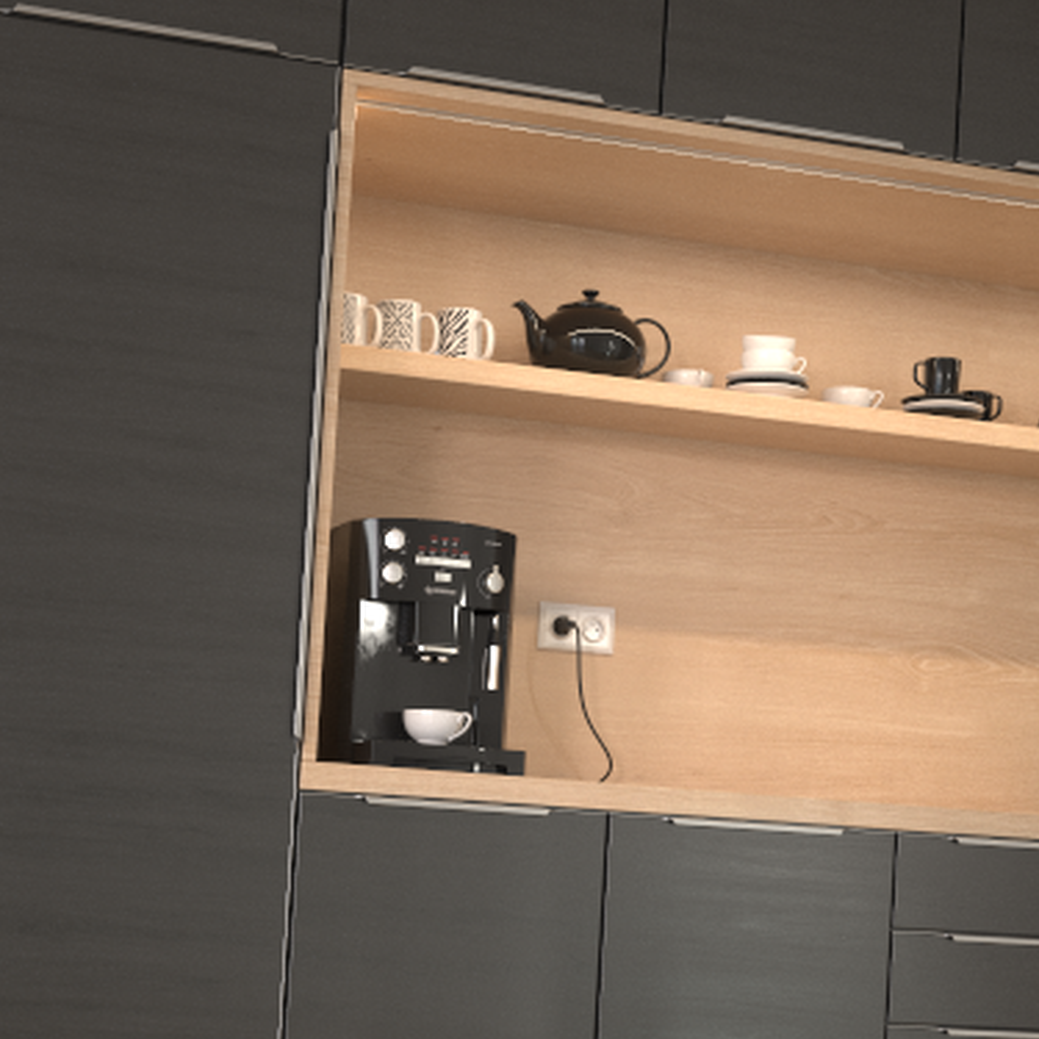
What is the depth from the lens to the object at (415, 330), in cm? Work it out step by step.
Edges: (337, 316), (494, 336)
Actual span across the view: about 26.9 cm
Apparent span = sqrt((494 - 337)^2 + (336 - 316)^2) = 158 px
Focal length: about 2460 px
Depth = focal length * actual span / apparent span = 2460 * 26.9 / 158 = 418.8 cm
